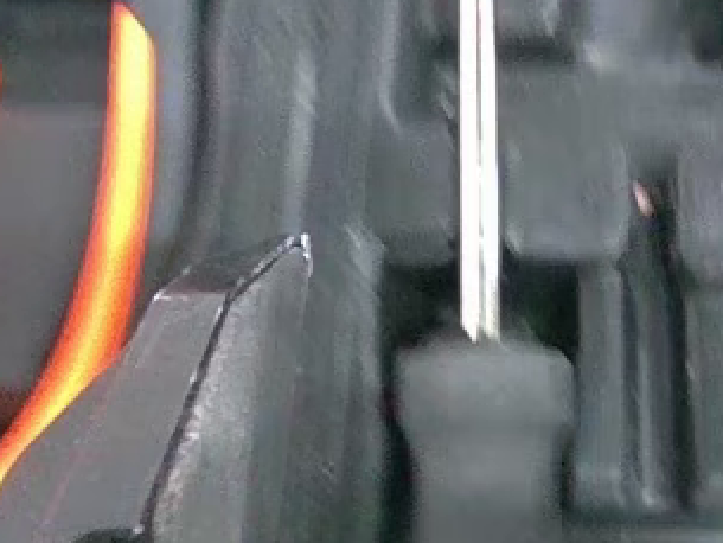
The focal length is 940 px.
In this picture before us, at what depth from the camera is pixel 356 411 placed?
111mm

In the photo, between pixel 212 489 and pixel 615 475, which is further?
pixel 615 475

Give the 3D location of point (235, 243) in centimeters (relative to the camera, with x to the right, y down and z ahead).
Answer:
(-1.5, -0.4, 11.8)

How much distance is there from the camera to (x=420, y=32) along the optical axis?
131 mm

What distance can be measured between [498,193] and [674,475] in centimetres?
4.1

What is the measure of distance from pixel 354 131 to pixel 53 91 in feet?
0.155

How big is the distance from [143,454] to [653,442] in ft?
0.212

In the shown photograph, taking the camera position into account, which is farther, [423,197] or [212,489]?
[423,197]

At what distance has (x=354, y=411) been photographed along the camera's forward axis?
111 mm

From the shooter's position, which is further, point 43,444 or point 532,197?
point 532,197

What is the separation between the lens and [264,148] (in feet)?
0.399

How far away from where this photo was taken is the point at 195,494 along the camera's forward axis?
69mm

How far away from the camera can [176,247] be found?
120mm

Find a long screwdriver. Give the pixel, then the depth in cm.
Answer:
(480,477), 10.4 cm

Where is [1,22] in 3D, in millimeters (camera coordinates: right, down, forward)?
(-53, -37, 145)

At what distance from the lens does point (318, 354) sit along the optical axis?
113 millimetres

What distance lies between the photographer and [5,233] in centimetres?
13.2

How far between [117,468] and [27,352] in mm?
64
